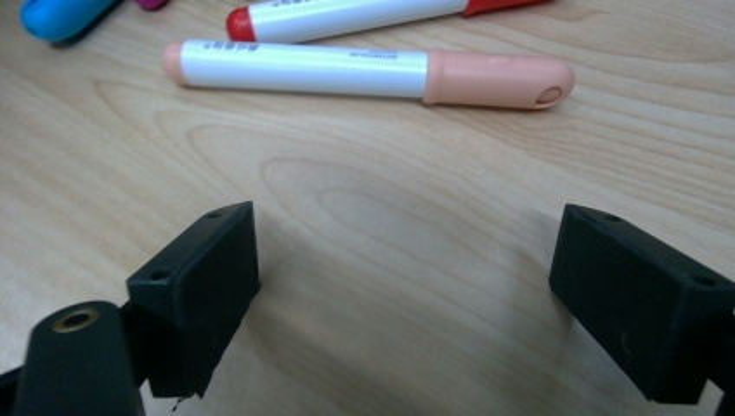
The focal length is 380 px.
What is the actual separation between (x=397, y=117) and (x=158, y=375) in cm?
9.9

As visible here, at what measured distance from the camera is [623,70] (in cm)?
13.9

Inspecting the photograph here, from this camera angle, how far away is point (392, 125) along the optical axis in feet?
0.417

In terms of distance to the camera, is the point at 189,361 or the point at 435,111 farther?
the point at 435,111

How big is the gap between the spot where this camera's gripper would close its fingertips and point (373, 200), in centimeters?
1.1

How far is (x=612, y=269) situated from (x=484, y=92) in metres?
0.069

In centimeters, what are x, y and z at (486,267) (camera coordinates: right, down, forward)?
(3.3, 1.7, 10.5)

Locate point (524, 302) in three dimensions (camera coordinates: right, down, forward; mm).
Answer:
(42, 25, 100)

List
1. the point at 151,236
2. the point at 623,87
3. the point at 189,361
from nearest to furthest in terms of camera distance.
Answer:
the point at 189,361
the point at 151,236
the point at 623,87

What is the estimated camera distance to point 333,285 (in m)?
0.103

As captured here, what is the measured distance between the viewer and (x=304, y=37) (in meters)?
0.139

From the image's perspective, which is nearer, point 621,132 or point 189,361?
point 189,361

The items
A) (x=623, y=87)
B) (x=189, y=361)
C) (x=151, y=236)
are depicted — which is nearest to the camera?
(x=189, y=361)

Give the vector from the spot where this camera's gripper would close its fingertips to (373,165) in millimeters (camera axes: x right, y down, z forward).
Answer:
(-7, -20, 7)

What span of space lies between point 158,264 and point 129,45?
125mm

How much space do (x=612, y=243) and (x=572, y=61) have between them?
9.8cm

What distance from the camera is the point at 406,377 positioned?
9.2 cm

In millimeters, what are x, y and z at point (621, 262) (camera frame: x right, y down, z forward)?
(47, 10, 69)

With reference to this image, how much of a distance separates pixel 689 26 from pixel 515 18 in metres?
0.068

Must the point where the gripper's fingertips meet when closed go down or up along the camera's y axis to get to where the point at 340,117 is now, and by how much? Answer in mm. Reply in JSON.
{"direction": "up", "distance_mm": 38}

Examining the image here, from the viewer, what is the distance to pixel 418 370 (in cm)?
9.3

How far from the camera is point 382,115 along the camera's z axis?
0.129m

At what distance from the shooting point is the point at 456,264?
4.14 inches

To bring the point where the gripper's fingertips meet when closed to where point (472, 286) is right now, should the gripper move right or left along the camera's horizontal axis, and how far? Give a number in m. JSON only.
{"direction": "right", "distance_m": 0.020}

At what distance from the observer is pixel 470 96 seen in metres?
0.121

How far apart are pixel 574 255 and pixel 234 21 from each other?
131 millimetres

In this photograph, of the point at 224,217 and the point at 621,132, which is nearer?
the point at 224,217
